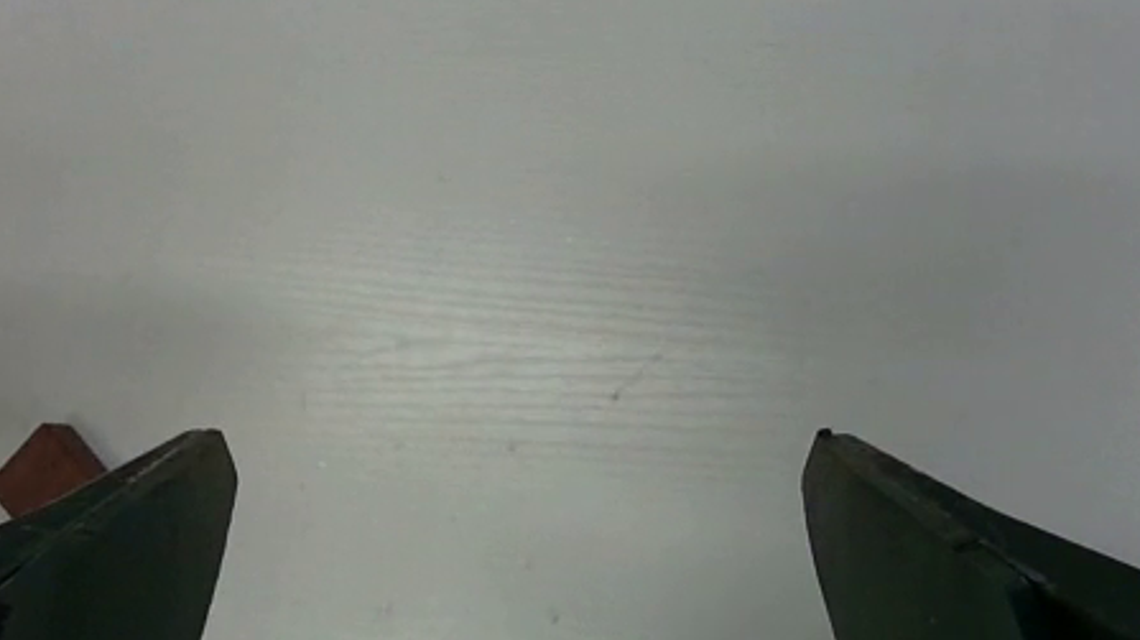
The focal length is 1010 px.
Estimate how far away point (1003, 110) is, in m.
0.295
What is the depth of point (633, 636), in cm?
29.4
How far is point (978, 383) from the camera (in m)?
0.285
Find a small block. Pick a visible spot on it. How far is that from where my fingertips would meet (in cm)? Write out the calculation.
Where the fingertips would meet: at (511, 455), depth ≈ 14.9 cm
Small block: at (52, 465), depth ≈ 32.6 cm
Ahead = object depth − fingertip depth = 32.6 − 14.9 = 17.7 cm
Right of the fingertips ≈ -15.0 cm
Down from the fingertips ≈ 2.8 cm
Total distance = √(ahead² + right² + down²) = √(17.7² + (-15.0)² + 2.8²) = 23.4 cm
